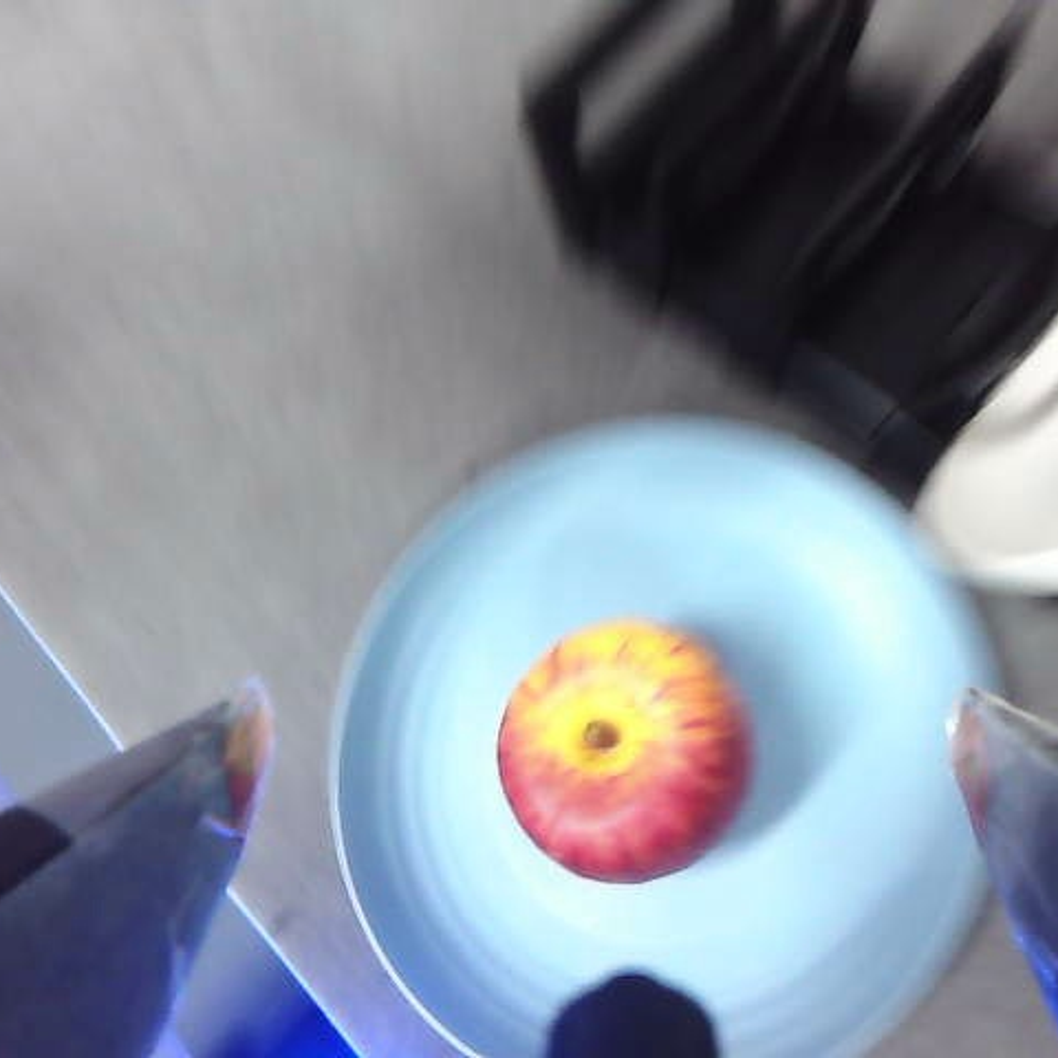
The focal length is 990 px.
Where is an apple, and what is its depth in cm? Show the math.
Location: (622, 743)
Opposite edges: (623, 620), (623, 880)
Apparent span = 880 − 620 = 260 px
True span ≈ 6.5 cm
Distance from the camera = focal length × true span / apparent span = 990 × 6.5 / 260 = 24.8 cm
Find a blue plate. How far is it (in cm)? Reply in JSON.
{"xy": [827, 913], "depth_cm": 28.9}
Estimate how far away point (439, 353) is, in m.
0.387
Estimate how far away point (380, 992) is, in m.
0.301
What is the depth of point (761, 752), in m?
0.308
